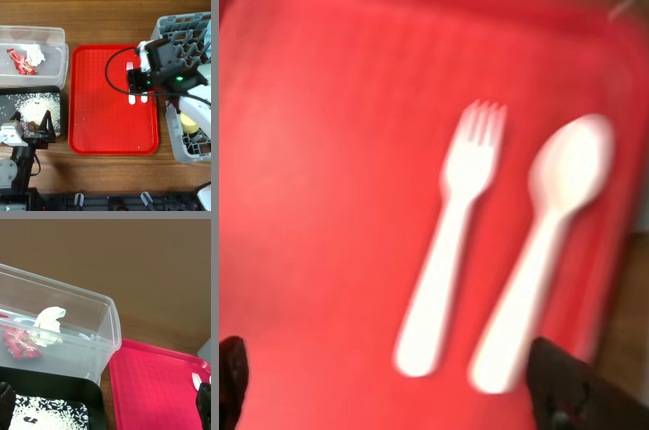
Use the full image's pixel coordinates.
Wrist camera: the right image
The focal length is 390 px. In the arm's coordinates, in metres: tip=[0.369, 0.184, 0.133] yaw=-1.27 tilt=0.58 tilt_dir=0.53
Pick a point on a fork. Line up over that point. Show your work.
Fork: pixel (450, 244)
Going straight down, the gripper lands at: (421, 305)
Offset right in the picture ≈ 0.017 m
Offset up in the picture ≈ 0.035 m
Picture right, in the arm's axes = (cos(yaw), sin(yaw)) = (cos(-1.27), sin(-1.27)) = (0.296, -0.955)
Picture up, in the arm's axes = (-sin(yaw), cos(yaw)) = (0.955, 0.296)
Move = offset right × picture right + offset up × picture up = 0.017 × (0.296, -0.955) + 0.035 × (0.955, 0.296) = (0.038, -0.006) m
New position = tip + move = (0.369, 0.184) + (0.038, -0.006) = (0.407, 0.178) m
Length of the move = √(0.038² + (-0.006)²) = 0.038 m
Lined up to begin with (within 0.02 m)? 0.038 ≥ 0.02, so no
